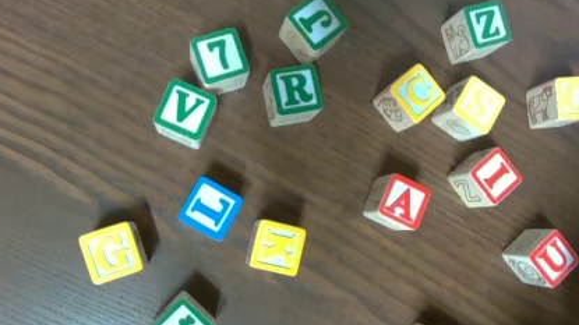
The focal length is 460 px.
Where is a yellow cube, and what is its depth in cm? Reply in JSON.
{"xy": [110, 244], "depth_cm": 26.4}
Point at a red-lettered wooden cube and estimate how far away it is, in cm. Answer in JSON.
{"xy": [396, 202], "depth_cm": 29.3}
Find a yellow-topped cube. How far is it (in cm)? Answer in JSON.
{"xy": [465, 117], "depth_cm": 30.1}
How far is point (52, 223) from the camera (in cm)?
28.7
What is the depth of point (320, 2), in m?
0.287
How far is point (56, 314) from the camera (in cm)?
28.7
